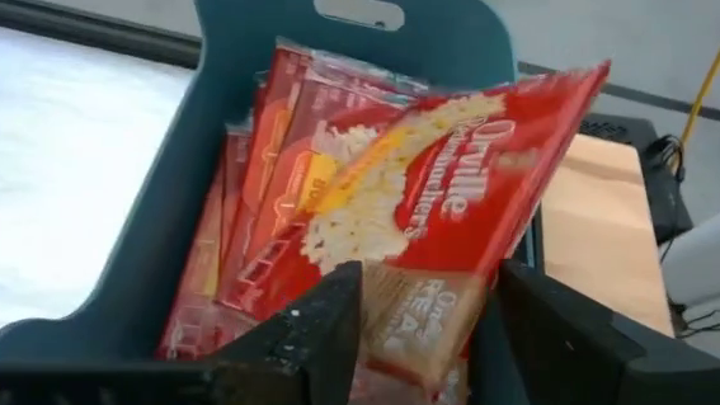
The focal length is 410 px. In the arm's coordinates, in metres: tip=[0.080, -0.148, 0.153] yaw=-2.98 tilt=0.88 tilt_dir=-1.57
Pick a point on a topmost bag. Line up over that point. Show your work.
Topmost bag: pixel (451, 192)
Going straight down, the gripper lands at: (428, 275)
Gap right in the picture ≈ 0.010 m
Gap up in the picture ≈ 0.028 m
Picture right, in the arm's axes = (cos(yaw), sin(yaw)) = (cos(-2.98), sin(-2.98)) = (-0.987, -0.161)
Picture up, in the arm's axes = (-sin(yaw), cos(yaw)) = (0.161, -0.987)
Move = gap right × picture right + gap up × picture up = 0.010 × (-0.987, -0.161) + 0.028 × (0.161, -0.987) = (-0.005, -0.029) m
Goal = tip + move = (0.080, -0.148) + (-0.005, -0.029) = (0.075, -0.177) m
Distance to move = √((-0.005)² + (-0.029)²) = 0.029 m
Lined up before moving (within 0.02 m)? 0.029 ≥ 0.02, so no
